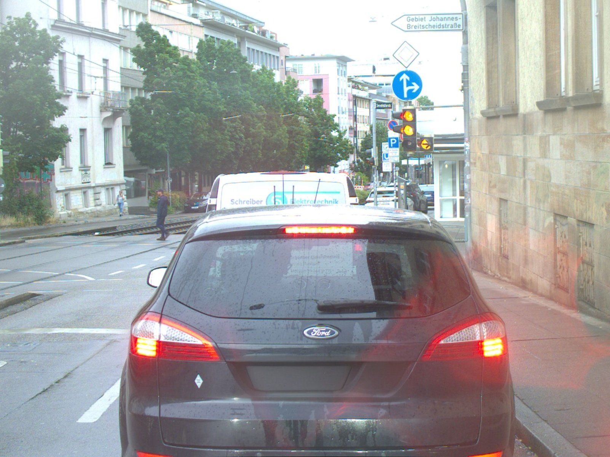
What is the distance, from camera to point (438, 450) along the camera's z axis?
5199mm

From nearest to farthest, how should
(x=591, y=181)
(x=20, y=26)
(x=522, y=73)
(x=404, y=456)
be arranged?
(x=404, y=456), (x=591, y=181), (x=522, y=73), (x=20, y=26)

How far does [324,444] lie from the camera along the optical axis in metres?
5.22

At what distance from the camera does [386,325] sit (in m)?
5.24

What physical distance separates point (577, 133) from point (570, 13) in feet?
6.55

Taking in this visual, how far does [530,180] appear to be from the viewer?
1930 centimetres

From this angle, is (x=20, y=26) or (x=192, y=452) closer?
(x=192, y=452)

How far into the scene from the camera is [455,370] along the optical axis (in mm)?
5342

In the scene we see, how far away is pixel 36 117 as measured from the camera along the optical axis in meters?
64.6

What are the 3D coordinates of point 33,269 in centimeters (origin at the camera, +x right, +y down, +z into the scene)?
(-635, 95, 3062)

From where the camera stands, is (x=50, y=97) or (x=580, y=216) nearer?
(x=580, y=216)

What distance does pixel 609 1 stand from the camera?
48.9 ft

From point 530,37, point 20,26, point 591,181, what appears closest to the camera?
point 591,181

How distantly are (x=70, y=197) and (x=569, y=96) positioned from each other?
191ft

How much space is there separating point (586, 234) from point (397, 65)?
995 centimetres

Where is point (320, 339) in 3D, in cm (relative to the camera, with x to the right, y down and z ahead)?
(6, 44, 526)

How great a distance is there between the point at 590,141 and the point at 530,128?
13.4 feet

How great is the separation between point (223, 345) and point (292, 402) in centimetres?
37

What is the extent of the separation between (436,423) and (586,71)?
10.6 meters

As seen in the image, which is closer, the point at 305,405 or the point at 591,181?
the point at 305,405

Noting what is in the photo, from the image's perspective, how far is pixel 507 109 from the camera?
72.4 feet

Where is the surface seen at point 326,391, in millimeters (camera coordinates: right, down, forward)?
(85, 654, 5269)

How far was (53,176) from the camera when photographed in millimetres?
72728
